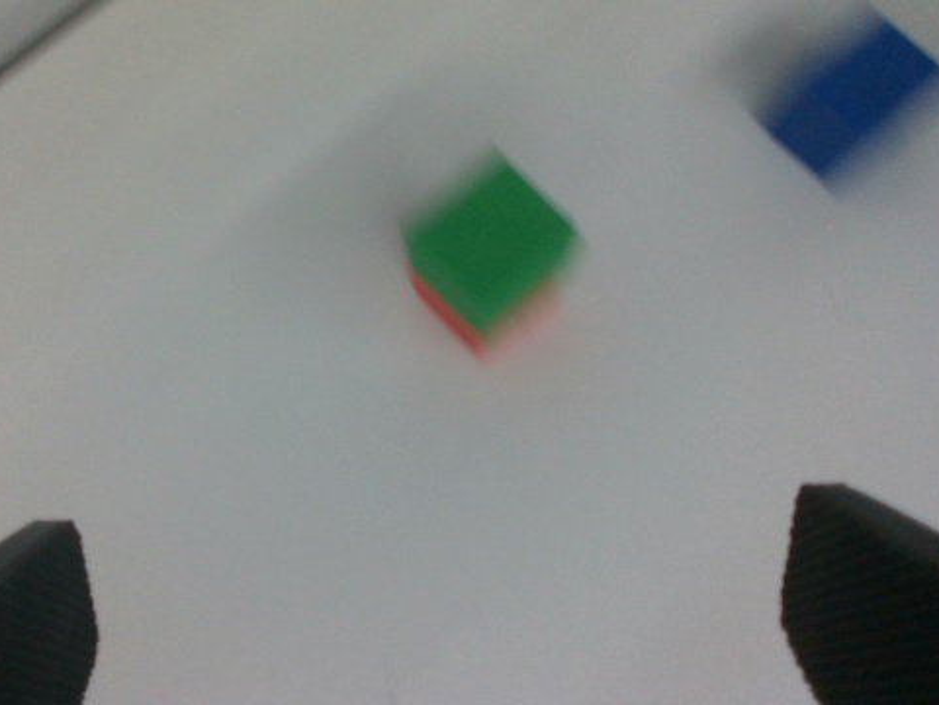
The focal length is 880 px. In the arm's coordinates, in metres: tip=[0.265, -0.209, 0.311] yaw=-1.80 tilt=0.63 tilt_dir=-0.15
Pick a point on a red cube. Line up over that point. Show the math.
Red cube: at (472, 322)
Spot straight below the gripper: (462, 572)
Error right in the image ≈ 0.012 m
Error up in the image ≈ 0.103 m
Image right, in the arm's axes = (cos(yaw), sin(yaw)) = (cos(-1.80), sin(-1.80)) = (-0.227, -0.974)
Image up, in the arm's axes = (-sin(yaw), cos(yaw)) = (0.974, -0.227)
Move = error right × image right + error up × image up = 0.012 × (-0.227, -0.974) + 0.103 × (0.974, -0.227) = (0.098, -0.035) m
New position = tip + move = (0.265, -0.209) + (0.098, -0.035) = (0.363, -0.244) m
Distance to move = √(0.098² + (-0.035)²) = 0.104 m
Lined up already (within 0.02 m)? 0.104 ≥ 0.02, so no
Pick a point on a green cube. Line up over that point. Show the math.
Green cube: at (493, 234)
Spot straight below the gripper: (462, 572)
Error right in the image ≈ 0.021 m
Error up in the image ≈ 0.125 m
Image right, in the arm's axes = (cos(yaw), sin(yaw)) = (cos(-1.80), sin(-1.80)) = (-0.227, -0.974)
Image up, in the arm's axes = (-sin(yaw), cos(yaw)) = (0.974, -0.227)
Move = error right × image right + error up × image up = 0.021 × (-0.227, -0.974) + 0.125 × (0.974, -0.227) = (0.117, -0.049) m
New position = tip + move = (0.265, -0.209) + (0.117, -0.049) = (0.382, -0.258) m
Distance to move = √(0.117² + (-0.049)²) = 0.127 m
Lined up already (within 0.02 m)? 0.127 ≥ 0.02, so no
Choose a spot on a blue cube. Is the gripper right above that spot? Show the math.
Blue cube: at (853, 96)
Spot straight below the gripper: (462, 572)
Error right in the image ≈ 0.185 m
Error up in the image ≈ 0.195 m
Image right, in the arm's axes = (cos(yaw), sin(yaw)) = (cos(-1.80), sin(-1.80)) = (-0.227, -0.974)
Image up, in the arm's axes = (-sin(yaw), cos(yaw)) = (0.974, -0.227)
Move = error right × image right + error up × image up = 0.185 × (-0.227, -0.974) + 0.195 × (0.974, -0.227) = (0.148, -0.224) m
New position = tip + move = (0.265, -0.209) + (0.148, -0.224) = (0.413, -0.433) m
Distance to move = √(0.148² + (-0.224)²) = 0.268 m
Lined up (within 0.02 m)? 0.268 ≥ 0.02, so no
